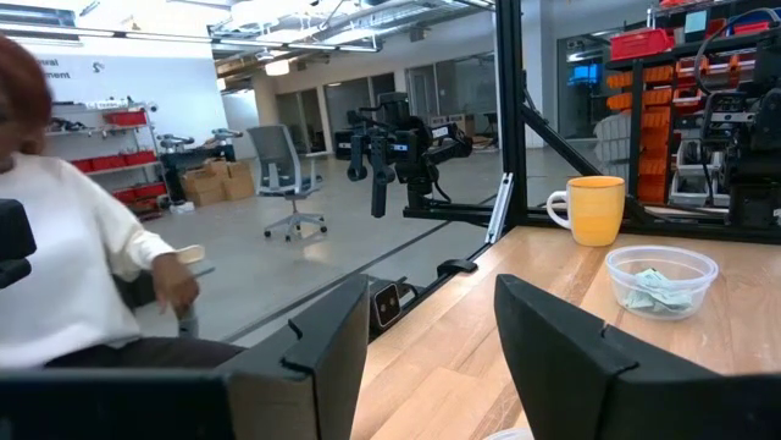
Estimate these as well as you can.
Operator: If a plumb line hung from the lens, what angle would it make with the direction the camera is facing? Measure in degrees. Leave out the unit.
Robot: 74
